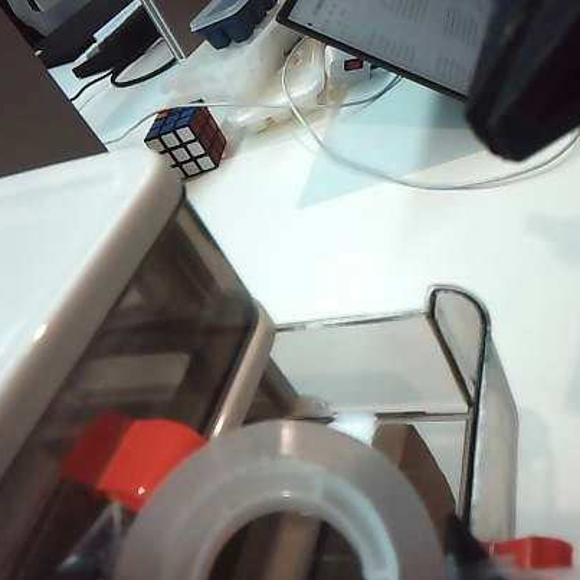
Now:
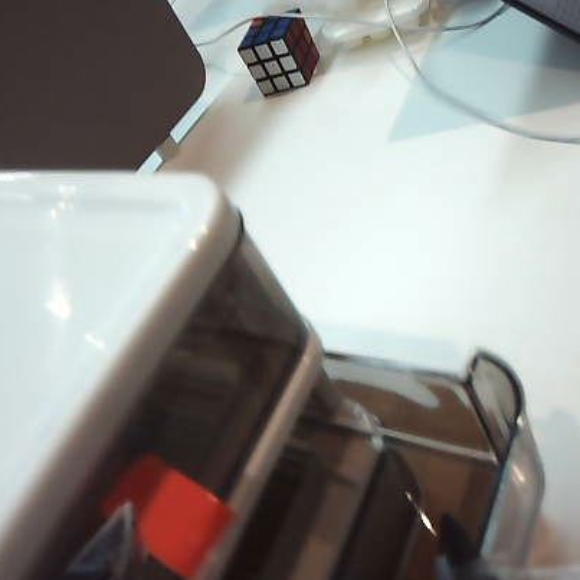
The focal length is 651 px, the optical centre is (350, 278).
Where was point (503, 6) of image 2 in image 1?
[392, 80]
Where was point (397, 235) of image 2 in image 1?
[314, 290]
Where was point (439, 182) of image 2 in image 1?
[349, 237]
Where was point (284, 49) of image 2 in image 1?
[190, 136]
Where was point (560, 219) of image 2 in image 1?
[463, 255]
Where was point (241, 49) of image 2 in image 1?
[147, 140]
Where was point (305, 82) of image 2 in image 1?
[215, 165]
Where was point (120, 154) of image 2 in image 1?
hidden
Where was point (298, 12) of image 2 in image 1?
[201, 101]
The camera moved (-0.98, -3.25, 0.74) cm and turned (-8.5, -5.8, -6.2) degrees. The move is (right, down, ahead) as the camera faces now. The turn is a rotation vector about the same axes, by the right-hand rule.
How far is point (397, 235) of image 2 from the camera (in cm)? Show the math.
In image 1: (314, 290)
Lens distortion: small
Corrected for the turn = (314, 290) rotated by (8.5, 5.8, 6.2) degrees = (384, 193)
Disparity in y = 193 - 235 = -42 px
Pixels from centre = 193 - 278 = -85 px
Depth = (focal length * move down - pixels from centre * move ahead) / disparity = (651 * (-3.25) - (-85) * 0.74) / (-42) = (-2115.75 - (-62.9)) / (-42) = -2052.85 / (-42) = 48.9 cm
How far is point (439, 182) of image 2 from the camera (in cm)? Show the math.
In image 1: (349, 237)
Lens distortion: small
Corrected for the turn = (349, 237) rotated by (8.5, 5.8, 6.2) degrees = (426, 142)
Disparity in y = 142 - 182 = -40 px
Pixels from centre = 142 - 278 = -136 px
Depth = (focal length * move down - pixels from centre * move ahead) / disparity = (651 * (-3.25) - (-136) * 0.74) / (-40) = (-2115.75 - (-100.64)) / (-40) = -2015.11 / (-40) = 50.4 cm
